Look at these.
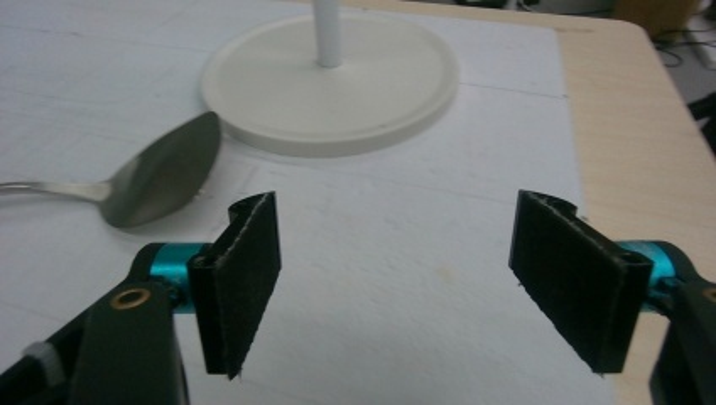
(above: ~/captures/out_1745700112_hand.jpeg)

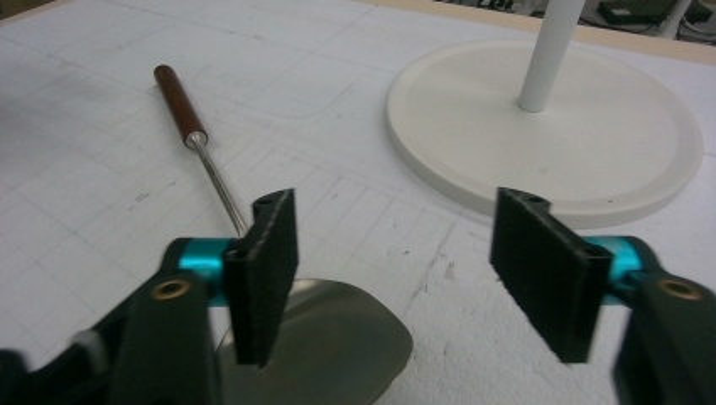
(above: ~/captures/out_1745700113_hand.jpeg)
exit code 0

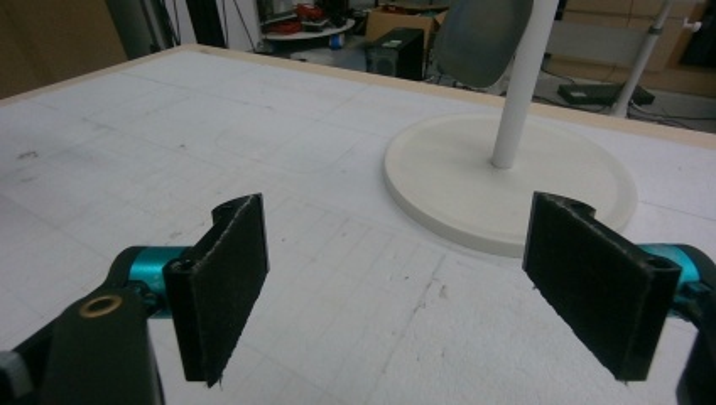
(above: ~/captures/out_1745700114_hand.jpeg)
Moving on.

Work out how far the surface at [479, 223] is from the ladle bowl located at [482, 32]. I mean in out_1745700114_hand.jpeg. 12.6cm.
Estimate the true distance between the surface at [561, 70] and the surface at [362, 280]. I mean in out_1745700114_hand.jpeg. 257.5cm.
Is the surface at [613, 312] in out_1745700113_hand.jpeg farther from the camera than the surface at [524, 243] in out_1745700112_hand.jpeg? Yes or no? Yes.
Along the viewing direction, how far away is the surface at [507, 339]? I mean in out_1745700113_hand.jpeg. 16.5cm.
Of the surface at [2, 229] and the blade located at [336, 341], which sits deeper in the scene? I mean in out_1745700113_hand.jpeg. The surface at [2, 229].
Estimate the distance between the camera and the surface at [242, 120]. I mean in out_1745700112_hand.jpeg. 24.9cm.
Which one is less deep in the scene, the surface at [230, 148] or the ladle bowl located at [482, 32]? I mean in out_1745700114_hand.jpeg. The ladle bowl located at [482, 32].
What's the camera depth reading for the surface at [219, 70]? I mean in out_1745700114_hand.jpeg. 57.8cm.
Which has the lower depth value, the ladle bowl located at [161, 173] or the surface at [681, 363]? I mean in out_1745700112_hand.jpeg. The surface at [681, 363].
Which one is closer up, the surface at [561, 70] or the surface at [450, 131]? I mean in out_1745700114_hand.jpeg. The surface at [450, 131].
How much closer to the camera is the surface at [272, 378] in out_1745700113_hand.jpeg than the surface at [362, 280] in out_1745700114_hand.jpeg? 8.2cm.
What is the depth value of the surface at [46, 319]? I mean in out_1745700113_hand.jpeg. 18.4cm.
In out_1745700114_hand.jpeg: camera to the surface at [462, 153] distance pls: 33.9cm.
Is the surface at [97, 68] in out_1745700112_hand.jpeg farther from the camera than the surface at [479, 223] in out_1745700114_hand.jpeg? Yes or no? Yes.
